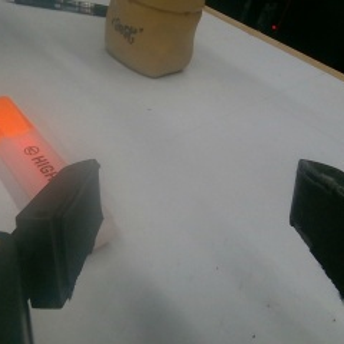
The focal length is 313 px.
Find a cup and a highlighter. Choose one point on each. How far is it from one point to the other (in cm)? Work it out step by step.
Cup: at (154, 36), depth ≈ 25.4 cm
Highlighter: at (16, 148), depth ≈ 16.0 cm
Gap in the image plane ≈ 11.8 cm
Depth gap = 25.4 − 16.0 = 9.4 cm
Distance = √(gap in the image plane² + depth gap²) = √(11.8² + 9.4²) = 15.1 cm
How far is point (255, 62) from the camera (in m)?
0.367
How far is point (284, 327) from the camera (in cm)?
13.5
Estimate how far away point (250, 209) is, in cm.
18.3
